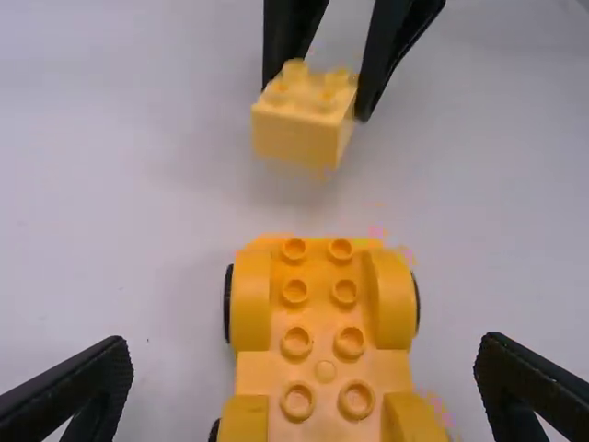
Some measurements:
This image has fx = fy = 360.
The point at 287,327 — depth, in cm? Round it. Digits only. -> 11
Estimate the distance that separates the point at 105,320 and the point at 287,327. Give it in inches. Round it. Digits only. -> 3
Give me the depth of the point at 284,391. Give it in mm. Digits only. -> 97
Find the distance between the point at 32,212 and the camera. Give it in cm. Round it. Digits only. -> 16
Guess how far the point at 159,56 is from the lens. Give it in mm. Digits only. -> 241
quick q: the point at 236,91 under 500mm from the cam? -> Yes.
